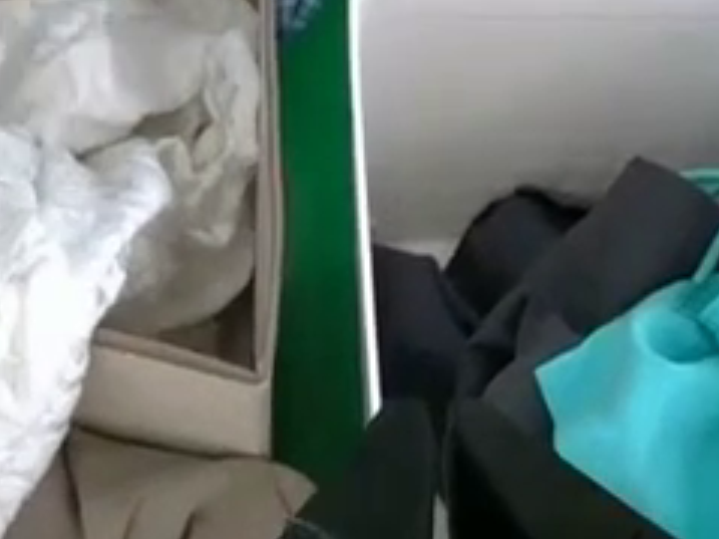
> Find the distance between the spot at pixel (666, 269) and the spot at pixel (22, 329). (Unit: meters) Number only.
0.271
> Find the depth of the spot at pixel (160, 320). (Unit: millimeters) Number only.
467
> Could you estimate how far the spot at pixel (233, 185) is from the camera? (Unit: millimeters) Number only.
475
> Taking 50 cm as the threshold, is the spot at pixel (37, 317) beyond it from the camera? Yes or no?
no
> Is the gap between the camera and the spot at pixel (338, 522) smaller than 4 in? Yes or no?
yes
